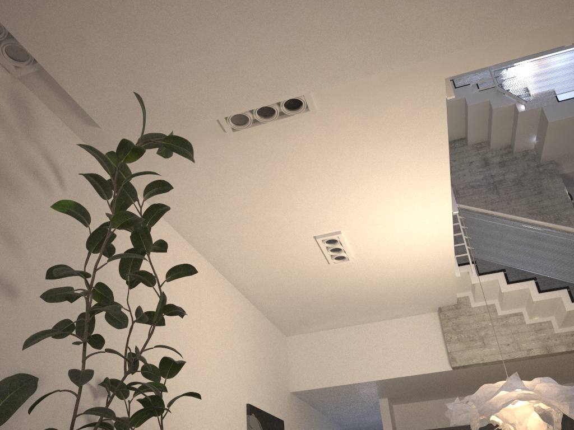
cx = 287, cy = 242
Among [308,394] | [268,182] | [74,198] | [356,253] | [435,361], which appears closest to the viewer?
[74,198]

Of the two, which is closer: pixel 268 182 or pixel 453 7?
pixel 453 7

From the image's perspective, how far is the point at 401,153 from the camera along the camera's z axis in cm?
386

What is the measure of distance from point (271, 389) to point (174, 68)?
177 inches

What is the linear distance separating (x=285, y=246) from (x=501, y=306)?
3192 mm

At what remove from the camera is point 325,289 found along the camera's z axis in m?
6.02

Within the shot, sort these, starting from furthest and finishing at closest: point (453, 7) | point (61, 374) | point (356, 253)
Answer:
point (356, 253) > point (61, 374) > point (453, 7)

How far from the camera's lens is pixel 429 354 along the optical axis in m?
6.71

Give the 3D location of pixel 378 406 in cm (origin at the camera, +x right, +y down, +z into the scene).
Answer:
(153, 275, 833)

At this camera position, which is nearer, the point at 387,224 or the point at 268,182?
the point at 268,182

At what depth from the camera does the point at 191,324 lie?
4550 mm

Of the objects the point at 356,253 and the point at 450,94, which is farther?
the point at 356,253

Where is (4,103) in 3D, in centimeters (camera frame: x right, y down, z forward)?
(-163, -80, 287)

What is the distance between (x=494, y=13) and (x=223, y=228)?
9.31 ft

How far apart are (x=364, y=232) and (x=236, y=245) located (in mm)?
1274

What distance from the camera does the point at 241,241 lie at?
4.89 meters

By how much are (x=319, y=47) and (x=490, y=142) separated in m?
5.57

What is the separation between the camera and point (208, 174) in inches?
155

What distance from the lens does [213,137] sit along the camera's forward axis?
357 cm

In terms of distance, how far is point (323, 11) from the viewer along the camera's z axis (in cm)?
260

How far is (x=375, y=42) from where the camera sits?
2.79m

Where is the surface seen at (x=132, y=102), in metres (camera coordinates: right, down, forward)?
(-0.96, -0.87, 3.07)

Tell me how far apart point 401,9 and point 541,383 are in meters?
2.87
